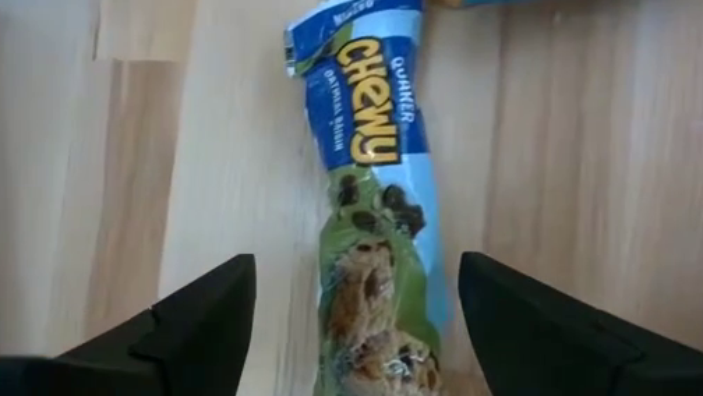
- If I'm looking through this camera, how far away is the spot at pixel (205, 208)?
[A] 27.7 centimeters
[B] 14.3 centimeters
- [B] 14.3 centimeters
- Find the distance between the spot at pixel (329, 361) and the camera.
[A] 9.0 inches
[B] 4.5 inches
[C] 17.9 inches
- [B] 4.5 inches
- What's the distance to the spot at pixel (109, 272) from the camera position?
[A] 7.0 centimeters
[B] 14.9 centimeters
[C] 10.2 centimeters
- [B] 14.9 centimeters
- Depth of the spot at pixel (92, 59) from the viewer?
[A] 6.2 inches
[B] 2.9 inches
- [A] 6.2 inches
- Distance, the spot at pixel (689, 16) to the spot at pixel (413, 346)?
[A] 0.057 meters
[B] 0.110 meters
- [B] 0.110 meters
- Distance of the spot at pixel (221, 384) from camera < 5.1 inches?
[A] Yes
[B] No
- [A] Yes
